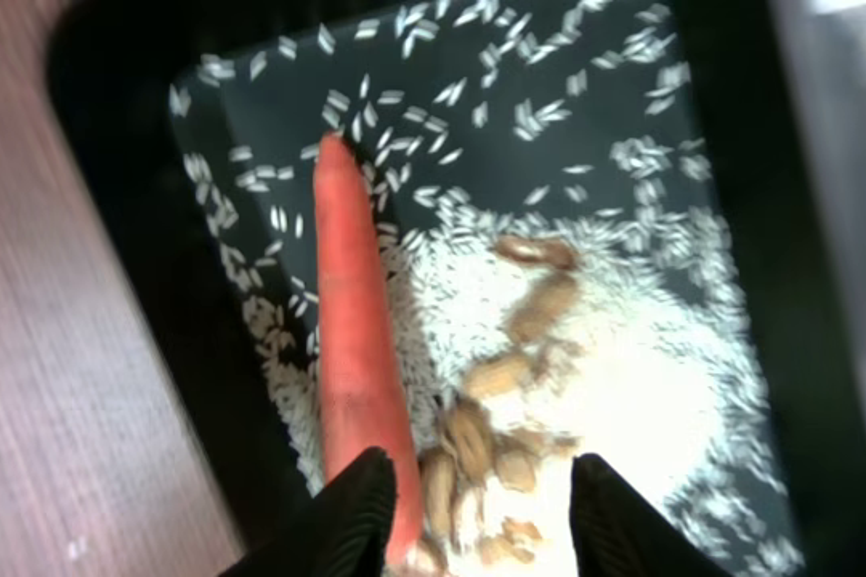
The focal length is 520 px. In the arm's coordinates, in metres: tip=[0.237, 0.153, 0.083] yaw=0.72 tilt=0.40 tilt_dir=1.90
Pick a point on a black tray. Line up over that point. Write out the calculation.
Black tray: at (113, 177)
Spot straight below the gripper: (443, 368)
Error right in the picture ≈ -0.099 m
Error up in the picture ≈ 0.062 m
Picture right, in the arm's axes = (cos(yaw), sin(yaw)) = (cos(0.72), sin(0.72)) = (0.752, 0.659)
Picture up, in the arm's axes = (-sin(yaw), cos(yaw)) = (-0.659, 0.752)
Move = error right * picture right + error up * picture up = -0.099 * (0.752, 0.659) + 0.062 * (-0.659, 0.752) = (-0.115, -0.019) m
Goal = tip + move = (0.237, 0.153) + (-0.115, -0.019) = (0.122, 0.134) m
Distance to move = sqrt((-0.115)^2 + (-0.019)^2) = 0.117 m
Lined up already (within 0.02 m)? 0.117 >= 0.02, so no
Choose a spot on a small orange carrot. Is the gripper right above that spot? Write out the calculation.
Small orange carrot: at (356, 321)
Spot straight below the gripper: (443, 368)
Error right in the picture ≈ -0.027 m
Error up in the picture ≈ 0.020 m
Picture right, in the arm's axes = (cos(yaw), sin(yaw)) = (cos(0.72), sin(0.72)) = (0.752, 0.659)
Picture up, in the arm's axes = (-sin(yaw), cos(yaw)) = (-0.659, 0.752)
Move = error right * picture right + error up * picture up = -0.027 * (0.752, 0.659) + 0.020 * (-0.659, 0.752) = (-0.033, -0.003) m
Goal = tip + move = (0.237, 0.153) + (-0.033, -0.003) = (0.204, 0.150) m
Distance to move = sqrt((-0.033)^2 + (-0.003)^2) = 0.033 m
Lined up (within 0.02 m)? 0.033 >= 0.02, so no
